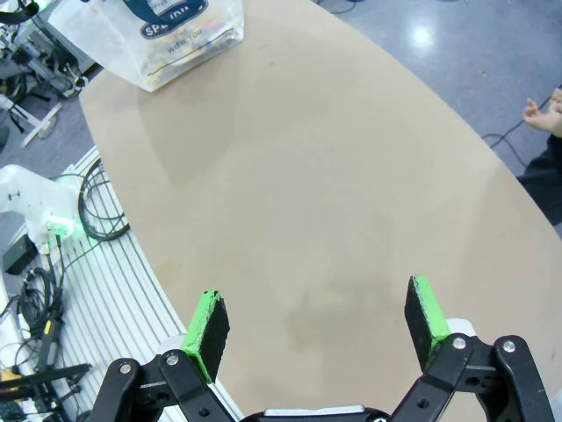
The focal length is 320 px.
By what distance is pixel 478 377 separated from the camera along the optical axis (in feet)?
0.244

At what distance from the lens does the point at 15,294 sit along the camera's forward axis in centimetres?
89.7

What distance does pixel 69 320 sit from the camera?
821mm

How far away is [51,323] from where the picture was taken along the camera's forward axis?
31.76 inches

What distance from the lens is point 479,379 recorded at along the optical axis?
7.4 cm

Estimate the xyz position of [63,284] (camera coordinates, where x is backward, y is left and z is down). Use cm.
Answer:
(-86.1, 68.7, 20.8)

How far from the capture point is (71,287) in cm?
84.9

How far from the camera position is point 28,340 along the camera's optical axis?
32.07 inches

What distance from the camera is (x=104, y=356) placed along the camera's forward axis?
75.3 centimetres

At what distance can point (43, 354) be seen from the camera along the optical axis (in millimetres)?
764
